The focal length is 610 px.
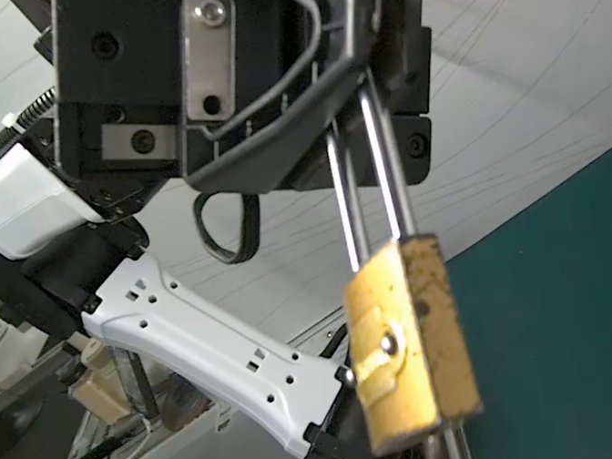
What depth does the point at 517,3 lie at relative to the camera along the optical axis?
65.9 cm

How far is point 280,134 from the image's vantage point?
129mm

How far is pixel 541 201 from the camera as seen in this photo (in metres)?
0.729

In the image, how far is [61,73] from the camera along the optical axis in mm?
163

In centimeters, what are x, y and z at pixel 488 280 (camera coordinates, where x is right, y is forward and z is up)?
(21.7, 70.2, -5.5)

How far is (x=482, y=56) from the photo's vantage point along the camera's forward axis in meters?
0.690

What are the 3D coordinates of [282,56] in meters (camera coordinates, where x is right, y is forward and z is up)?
(-0.005, 0.156, 0.041)

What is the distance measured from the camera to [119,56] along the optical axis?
165 mm

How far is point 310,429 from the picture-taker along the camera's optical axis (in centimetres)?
48.3

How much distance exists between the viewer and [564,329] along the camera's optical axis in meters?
0.577

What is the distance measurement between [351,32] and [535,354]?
1.808 feet

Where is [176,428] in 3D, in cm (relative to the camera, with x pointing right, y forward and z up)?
(-16.1, 92.4, -24.8)

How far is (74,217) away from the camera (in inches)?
15.21
